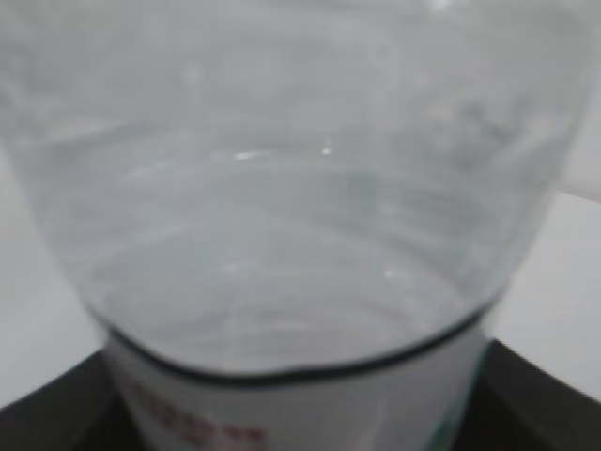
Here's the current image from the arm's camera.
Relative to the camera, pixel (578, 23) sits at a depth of 35 centimeters.
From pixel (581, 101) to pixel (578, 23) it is 6 centimeters.
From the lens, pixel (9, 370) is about 24 centimeters away.
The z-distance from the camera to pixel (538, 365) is 26 centimeters.
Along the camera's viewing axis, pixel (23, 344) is 26 centimeters out.
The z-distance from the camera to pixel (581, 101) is 37 centimeters.
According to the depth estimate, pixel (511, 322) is 28 centimeters from the camera.
